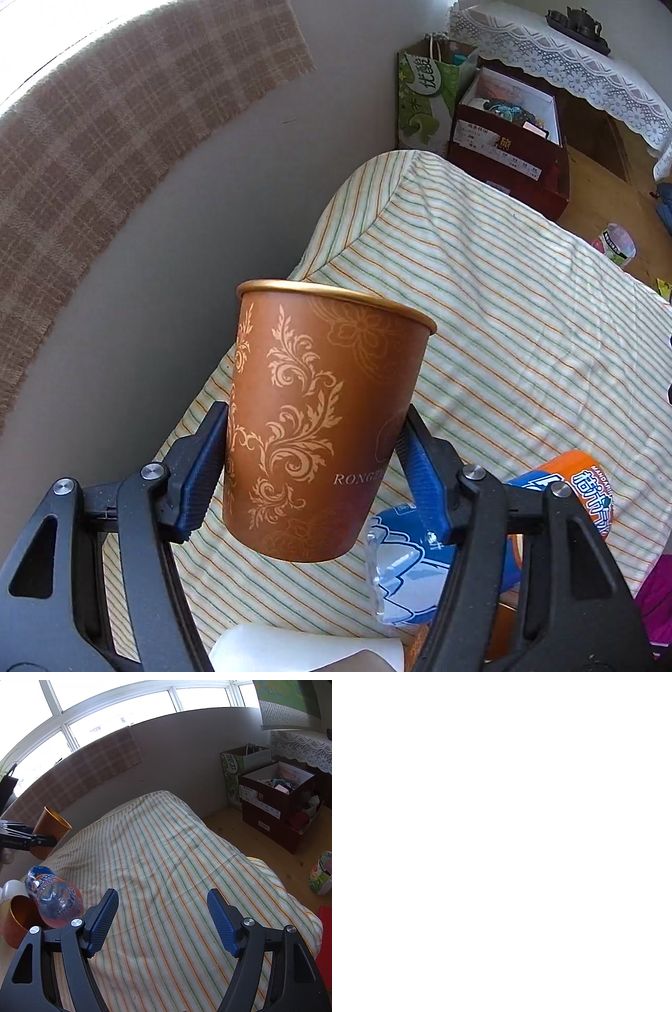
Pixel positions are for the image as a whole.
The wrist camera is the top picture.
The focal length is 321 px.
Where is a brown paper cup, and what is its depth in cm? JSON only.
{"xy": [319, 414], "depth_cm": 7.9}
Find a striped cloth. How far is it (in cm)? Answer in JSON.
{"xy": [489, 322], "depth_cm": 18.7}
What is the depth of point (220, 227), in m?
0.28
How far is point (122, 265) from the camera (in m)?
0.21
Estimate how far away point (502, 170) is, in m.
0.45
